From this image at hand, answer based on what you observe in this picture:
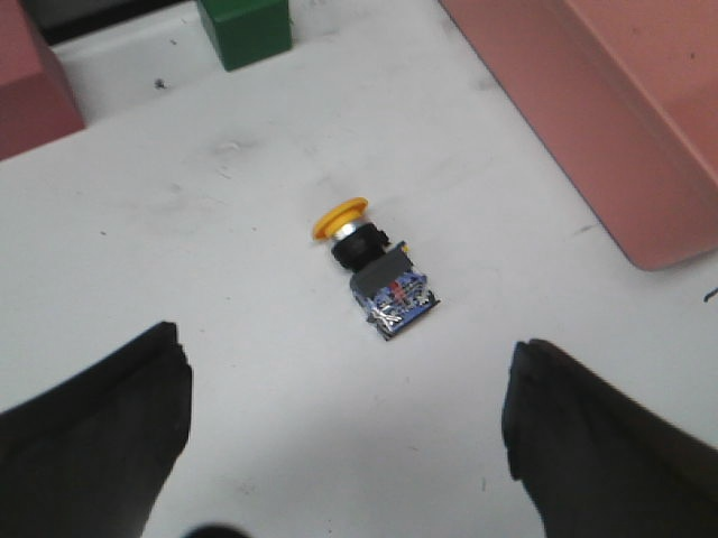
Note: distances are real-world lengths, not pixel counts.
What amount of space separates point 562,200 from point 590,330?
0.267ft

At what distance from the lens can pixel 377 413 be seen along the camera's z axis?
0.296 m

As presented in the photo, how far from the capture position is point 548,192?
34.5cm

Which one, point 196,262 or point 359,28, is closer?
point 196,262

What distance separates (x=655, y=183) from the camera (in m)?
0.275

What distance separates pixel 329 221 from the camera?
0.302 metres

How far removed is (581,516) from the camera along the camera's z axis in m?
0.088

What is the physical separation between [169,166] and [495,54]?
0.715 feet

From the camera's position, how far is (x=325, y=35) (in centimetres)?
38.3

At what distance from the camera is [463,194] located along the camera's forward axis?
34.3 centimetres

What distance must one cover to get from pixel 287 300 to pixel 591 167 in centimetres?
19.0

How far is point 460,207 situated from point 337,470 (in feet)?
0.547

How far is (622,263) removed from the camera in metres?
0.330

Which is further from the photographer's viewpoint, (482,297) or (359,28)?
(359,28)

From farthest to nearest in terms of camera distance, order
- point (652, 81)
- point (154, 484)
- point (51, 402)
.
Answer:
point (652, 81) > point (154, 484) > point (51, 402)

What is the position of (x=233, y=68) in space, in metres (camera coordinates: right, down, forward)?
(-0.084, -0.116, 0.367)

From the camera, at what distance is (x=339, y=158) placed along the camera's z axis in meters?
0.349

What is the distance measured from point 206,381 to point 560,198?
9.27 inches

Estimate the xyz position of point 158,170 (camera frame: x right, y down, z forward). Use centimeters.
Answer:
(-12.4, -4.5, 34.1)

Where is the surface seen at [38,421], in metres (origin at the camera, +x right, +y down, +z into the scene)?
(-0.041, 0.023, 0.071)

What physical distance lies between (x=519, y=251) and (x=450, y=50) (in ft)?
0.492

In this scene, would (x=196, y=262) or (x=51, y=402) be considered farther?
(x=196, y=262)

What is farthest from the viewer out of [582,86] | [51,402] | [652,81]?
[652,81]
